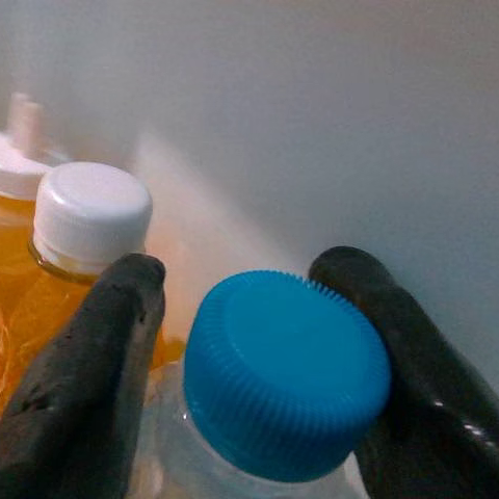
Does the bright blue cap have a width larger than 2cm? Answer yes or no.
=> yes
